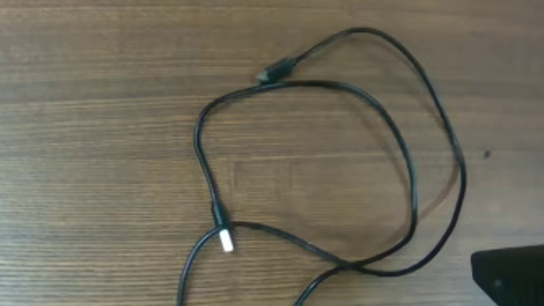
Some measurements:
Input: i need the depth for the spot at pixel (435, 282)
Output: Approximately 354 mm.
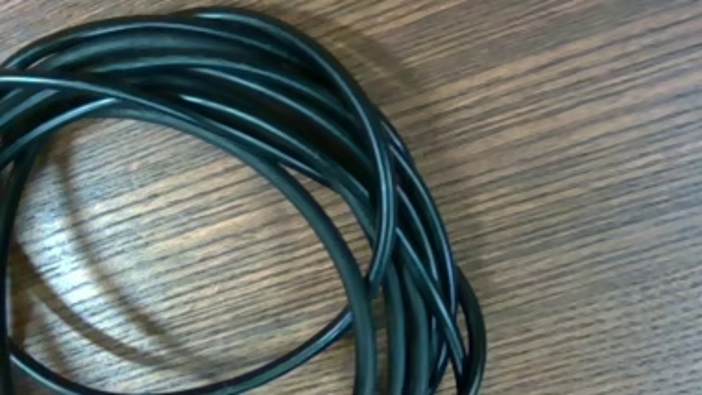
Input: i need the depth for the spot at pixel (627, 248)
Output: Approximately 127 mm.
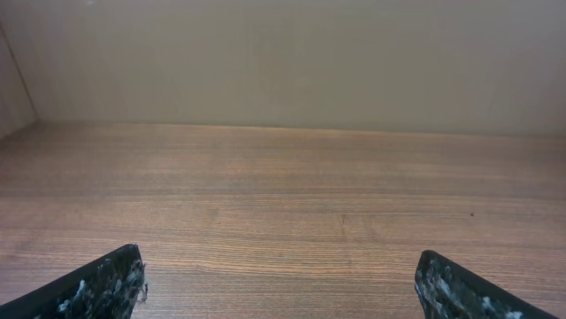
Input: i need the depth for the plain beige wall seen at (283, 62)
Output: Approximately 575 mm.
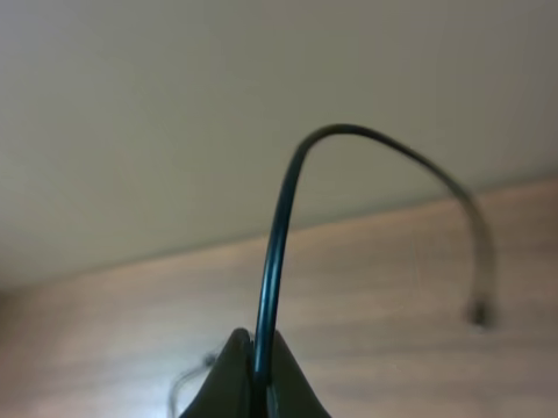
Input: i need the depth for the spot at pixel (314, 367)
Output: Approximately 494 mm.
